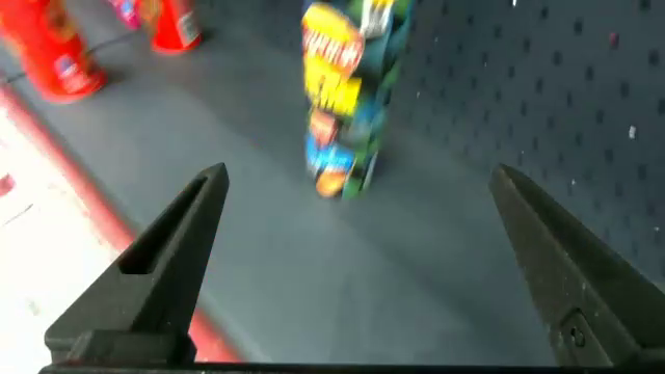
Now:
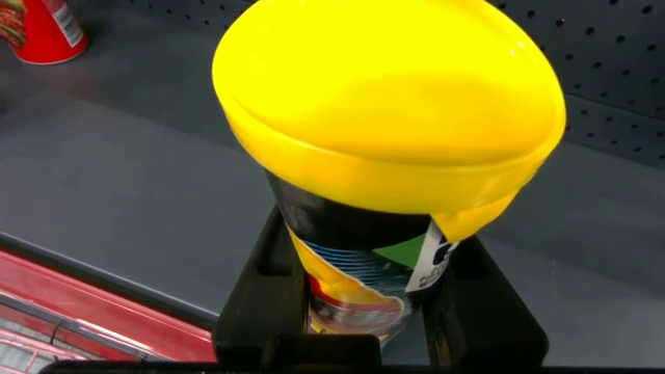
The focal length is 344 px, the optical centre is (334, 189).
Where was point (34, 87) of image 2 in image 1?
[150, 67]
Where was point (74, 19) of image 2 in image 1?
[195, 22]
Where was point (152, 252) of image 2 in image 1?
[157, 209]
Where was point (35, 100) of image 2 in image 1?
[146, 76]
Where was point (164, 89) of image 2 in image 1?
[232, 90]
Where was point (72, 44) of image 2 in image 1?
[188, 40]
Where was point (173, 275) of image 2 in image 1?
hidden
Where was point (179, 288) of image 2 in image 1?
hidden
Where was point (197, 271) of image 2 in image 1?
hidden
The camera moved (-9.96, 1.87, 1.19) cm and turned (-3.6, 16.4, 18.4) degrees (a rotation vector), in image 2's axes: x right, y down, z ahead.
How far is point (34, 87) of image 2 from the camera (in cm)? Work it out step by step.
Match in image 1: (150, 67)
Lens distortion: small
Without the rotation = (150, 67) rotated by (3.6, -16.4, -18.4) degrees = (-56, 109)
Disparity in x = -56 - 34 = -90 px
Pixels from centre = -56 - 334 = -390 px
Depth = (focal length × move right - pixels from centre × move ahead) / disparity = (344 × (-9.96) - (-390) × 1.19) / (-90) = (-3426.24 - (-464.1)) / (-90) = -2962.14 / (-90) = 32.9 cm
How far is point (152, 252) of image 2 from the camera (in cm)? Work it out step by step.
Match in image 1: (157, 209)
Lens distortion: small
Without the rotation = (157, 209) rotated by (3.6, -16.4, -18.4) degrees = (27, 274)
Disparity in x = 27 - 152 = -125 px
Pixels from centre = 27 - 334 = -307 px
Depth = (focal length × move right - pixels from centre × move ahead) / disparity = (344 × (-9.96) - (-307) × 1.19) / (-125) = (-3426.24 - (-365.33)) / (-125) = -3060.91 / (-125) = 24.5 cm
